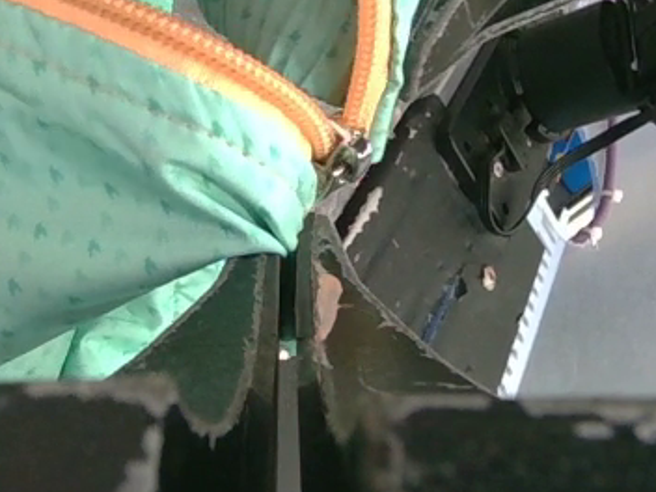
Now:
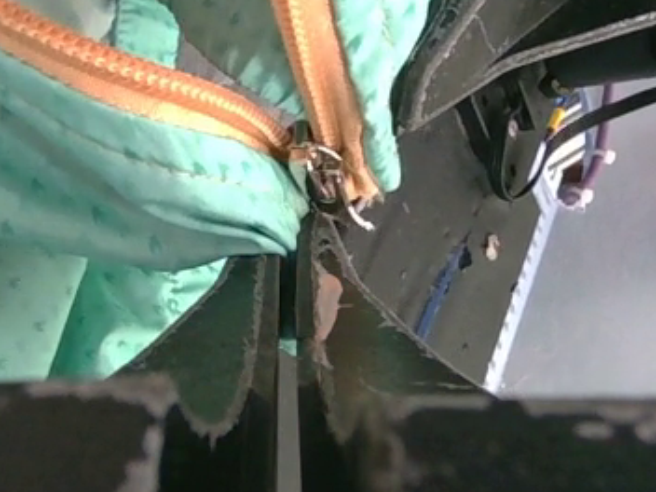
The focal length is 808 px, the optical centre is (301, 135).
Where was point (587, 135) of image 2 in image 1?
[591, 175]
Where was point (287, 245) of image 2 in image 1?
moved
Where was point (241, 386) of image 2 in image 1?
on the gripper
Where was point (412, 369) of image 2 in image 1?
on the gripper
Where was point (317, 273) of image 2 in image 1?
on the gripper
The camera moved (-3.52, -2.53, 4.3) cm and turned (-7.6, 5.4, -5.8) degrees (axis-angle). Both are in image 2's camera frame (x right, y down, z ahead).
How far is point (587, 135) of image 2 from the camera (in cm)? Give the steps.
Same point in image 1: (591, 175)
Lens distortion: small
Without the rotation = (591, 175) rotated by (7.6, -5.4, 5.8) degrees = (508, 93)
Shift in x = 508 - 587 = -79 px
Pixels from centre = 508 - 301 = 207 px
Depth = (focal length * move right - pixels from centre * move ahead) / shift = (808 * (-3.52) - 207 * 4.3) / (-79) = (-2844.16 - 890.1) / (-79) = -3734.26 / (-79) = 47.3 cm
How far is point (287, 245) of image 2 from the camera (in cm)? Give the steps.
Same point in image 1: it moved, so can't triangulate
Estimated depth ≈ 12.5 cm
